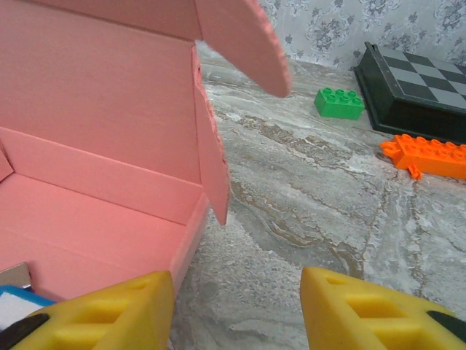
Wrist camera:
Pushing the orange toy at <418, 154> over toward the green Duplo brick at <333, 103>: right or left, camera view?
Left.
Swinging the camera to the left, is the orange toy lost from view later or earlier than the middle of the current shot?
Earlier.
